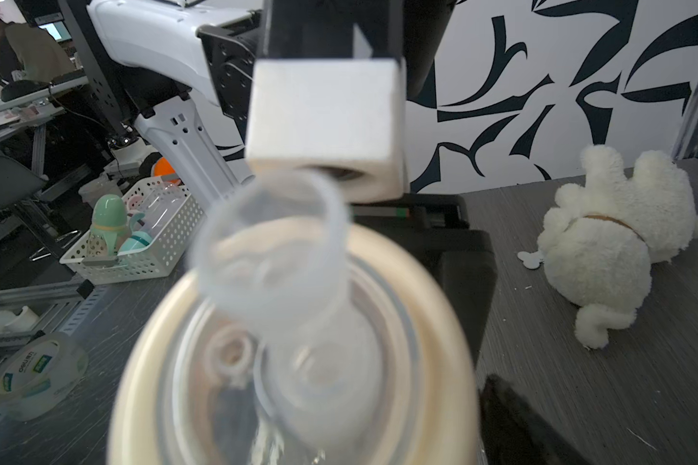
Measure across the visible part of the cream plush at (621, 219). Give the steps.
True size ~ 23.0 cm
Opposite edges: (560, 292), (671, 161)
Size in the image = sqrt((671 - 560)**2 + (292 - 161)**2) = 172 px
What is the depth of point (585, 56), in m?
0.581
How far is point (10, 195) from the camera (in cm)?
155.2
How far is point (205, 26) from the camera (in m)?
0.267
